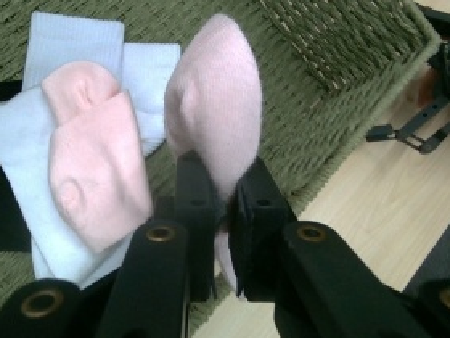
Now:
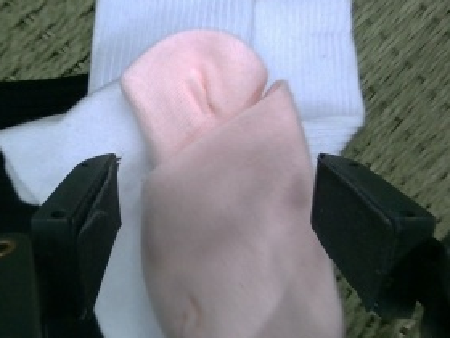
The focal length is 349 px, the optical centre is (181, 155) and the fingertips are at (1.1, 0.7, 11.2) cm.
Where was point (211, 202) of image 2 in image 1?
[85, 145]
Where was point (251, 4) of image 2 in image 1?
[121, 47]
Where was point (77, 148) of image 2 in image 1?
[15, 120]
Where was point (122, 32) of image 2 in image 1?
[44, 58]
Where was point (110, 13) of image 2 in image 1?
[37, 46]
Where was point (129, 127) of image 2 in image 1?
[44, 109]
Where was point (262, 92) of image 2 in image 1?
[115, 94]
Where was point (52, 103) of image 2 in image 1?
out of view
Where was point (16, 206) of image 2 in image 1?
out of view
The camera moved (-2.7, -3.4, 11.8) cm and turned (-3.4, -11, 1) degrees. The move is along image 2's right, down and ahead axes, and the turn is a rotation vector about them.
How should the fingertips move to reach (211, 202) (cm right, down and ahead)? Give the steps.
Match in image 1: (85, 145)
Lens distortion: small
Without the rotation = (85, 145) rotated by (3.4, 11, -1) degrees = (154, 126)
Disparity in y = 126 - 202 = -76 px
Pixels from centre = 126 - 155 = -29 px
Depth = (focal length × move down - pixels from centre × move ahead) / disparity = (349 × (-3.4) - (-29) × 11.8) / (-76) = (-1186.6 - (-342.2)) / (-76) = -844.4 / (-76) = 11.1 cm
Right of the camera = (x - centre x) × depth / focal length = (211 - 181) × 11.1 / 349 = 1.0 cm
Down from the camera = (y - centre y) × depth / focal length = (202 - 155) × 11.1 / 349 = 1.5 cm
From the fingertips = (right, down, depth) - fingertips = (1.0, 1.5, 11.1) - (1.1, 0.7, 11.2) = (-0.1, 0.8, -0.1) cm
Between the fingers? yes
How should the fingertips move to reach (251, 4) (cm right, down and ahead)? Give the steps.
Match in image 1: (121, 47)
Lens distortion: small
Without the rotation = (121, 47) rotated by (3.4, 11, -1) degrees = (186, 26)
Disparity in x = 186 - 251 = -65 px
Pixels from centre = 186 - 181 = 5 px
Depth = (focal length × move right - pixels from centre × move ahead) / disparity = (349 × (-2.7) - 5 × 11.8) / (-65) = (-942.3 - 59) / (-65) = -1001.3 / (-65) = 15.4 cm
Right of the camera = (x - centre x) × depth / focal length = (251 - 181) × 15.4 / 349 = 3.1 cm
Down from the camera = (y - centre y) × depth / focal length = (4 - 155) × 15.4 / 349 = -6.7 cm
From the fingertips = (right, down, depth) - fingertips = (3.1, -6.7, 15.4) - (1.1, 0.7, 11.2) = (2.0, -7.4, 4.2) cm
Between the fingers? no
